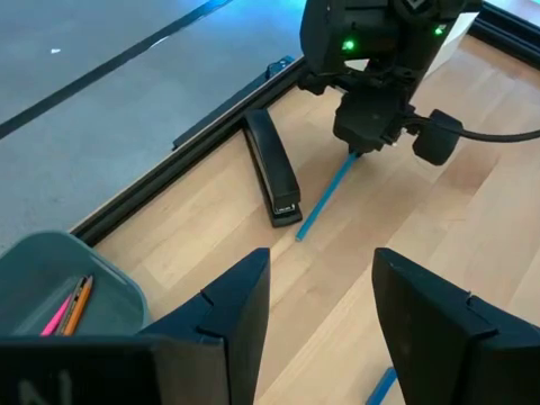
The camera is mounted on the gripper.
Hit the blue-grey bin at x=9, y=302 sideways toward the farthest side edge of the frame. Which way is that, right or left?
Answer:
right
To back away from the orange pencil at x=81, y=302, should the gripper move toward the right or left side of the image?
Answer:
right
